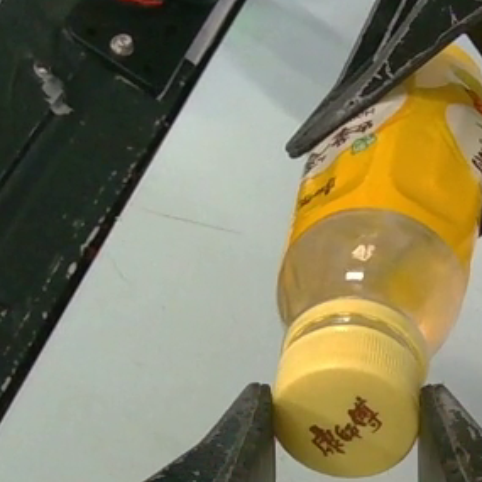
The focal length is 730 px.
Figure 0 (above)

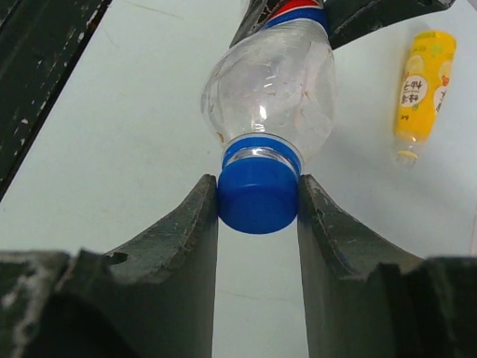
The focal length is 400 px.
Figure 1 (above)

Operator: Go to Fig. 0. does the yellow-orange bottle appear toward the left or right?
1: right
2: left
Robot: 1
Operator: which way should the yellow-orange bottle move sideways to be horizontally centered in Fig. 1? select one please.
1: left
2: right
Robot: 1
